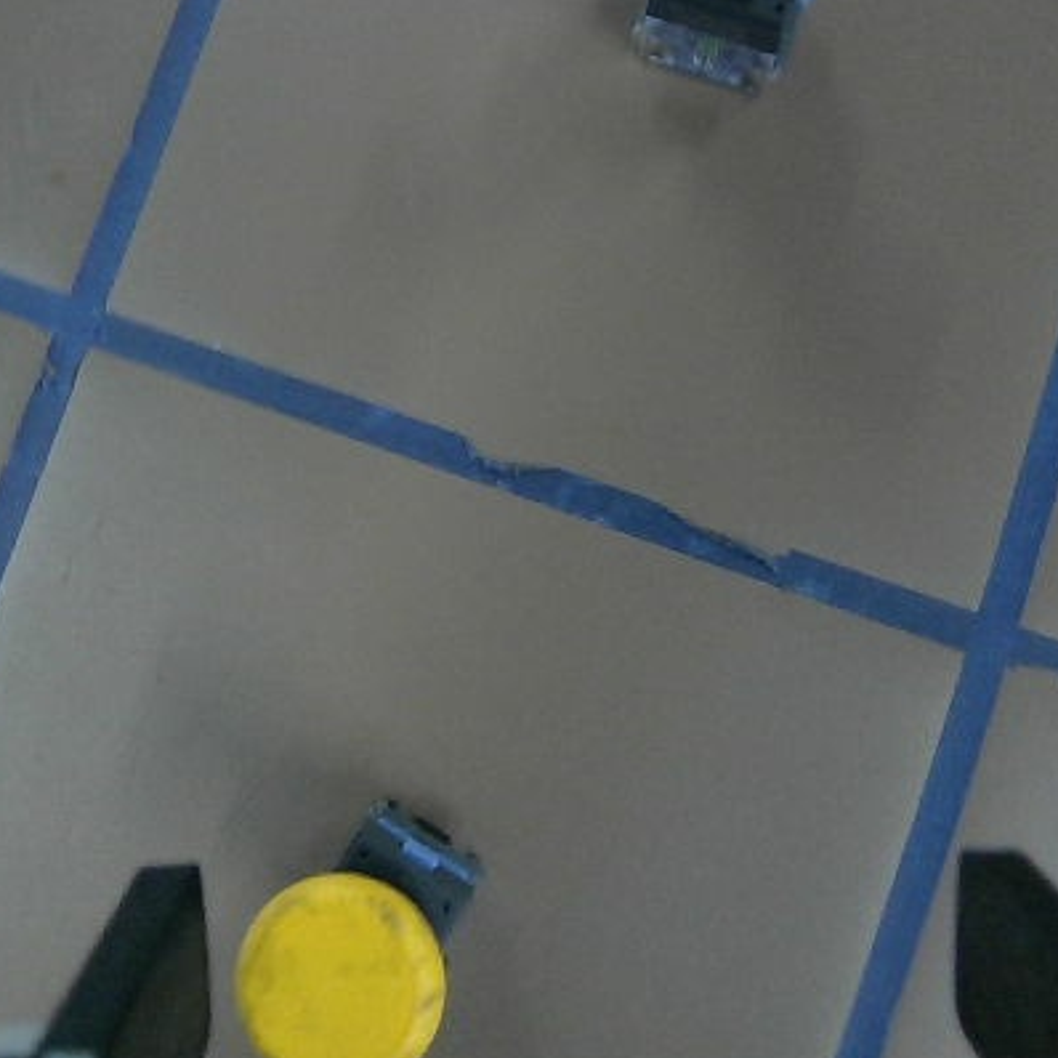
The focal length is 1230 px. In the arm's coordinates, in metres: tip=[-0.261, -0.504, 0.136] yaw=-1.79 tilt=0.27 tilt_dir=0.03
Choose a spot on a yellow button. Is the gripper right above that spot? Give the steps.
Yellow button: pixel (346, 971)
Where the gripper would land: (575, 779)
Offset right in the picture ≈ -0.041 m
Offset up in the picture ≈ -0.026 m
Picture right, in the arm's axes = (cos(yaw), sin(yaw)) = (cos(-1.79), sin(-1.79)) = (-0.217, -0.976)
Picture up, in the arm's axes = (-sin(yaw), cos(yaw)) = (0.976, -0.217)
Move = offset right · picture right + offset up · picture up = -0.041 · (-0.217, -0.976) + (-0.026) · (0.976, -0.217) = (-0.016, 0.046) m
Target = tip + move = (-0.261, -0.504) + (-0.016, 0.046) = (-0.277, -0.458) m
Distance to move = √((-0.016)² + 0.046²) = 0.049 m
Lined up (within 0.02 m)? 0.049 ≥ 0.02, so no
